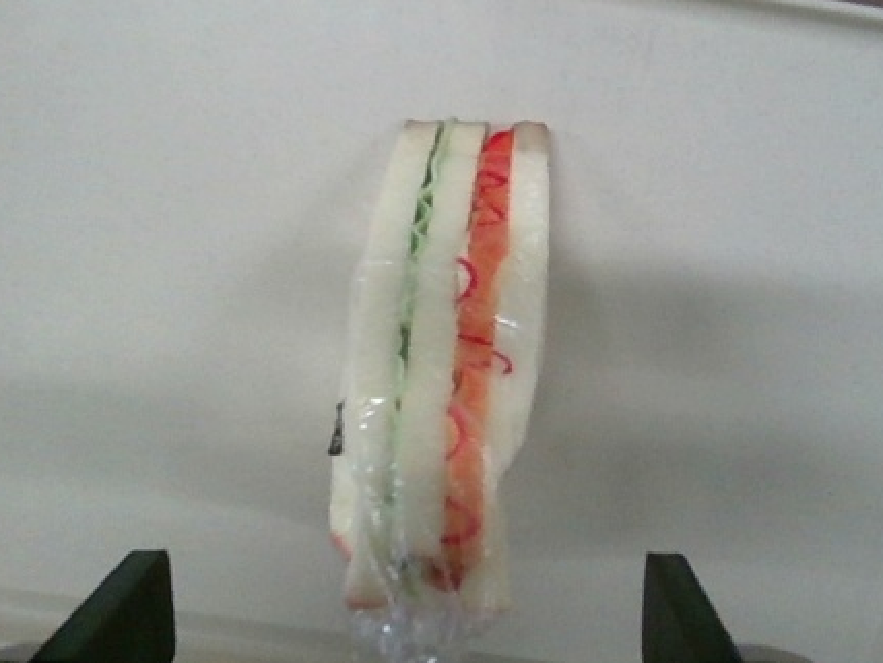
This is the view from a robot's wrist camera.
Before approaching the sandwich located at [438, 422], how far must I move horizontally and vertically to be lined up in cm? -> right by 0.4, up by 2.1
fingertips to the sandwich located at [438, 422], forward component along the approach axis only in cm? Digits only. -> 3.1
